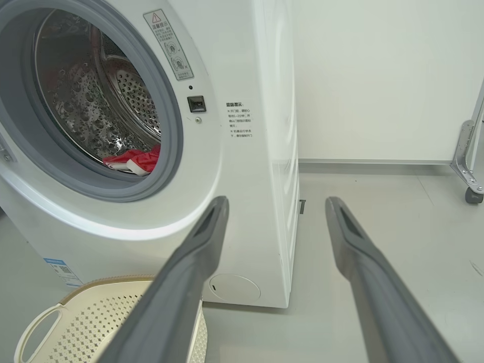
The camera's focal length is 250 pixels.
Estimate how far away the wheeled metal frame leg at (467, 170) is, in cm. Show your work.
Actual size ≈ 24.1 cm
Edge pixels: (460, 132), (473, 203)
Apparent size = √((473 − 460)² + (203 − 132)²) = 72 px
Distance = focal length × actual size ÷ apparent size = 250 × 24.1 ÷ 72 = 83.7 cm
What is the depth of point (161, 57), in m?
0.295
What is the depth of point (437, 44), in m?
0.680
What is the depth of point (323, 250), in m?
0.703
